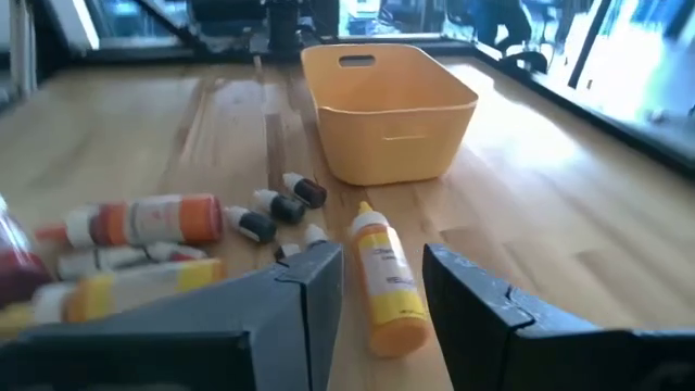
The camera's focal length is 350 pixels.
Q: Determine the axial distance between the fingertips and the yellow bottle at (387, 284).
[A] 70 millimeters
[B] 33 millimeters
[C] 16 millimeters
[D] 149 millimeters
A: A
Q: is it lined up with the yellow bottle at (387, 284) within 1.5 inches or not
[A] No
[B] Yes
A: A
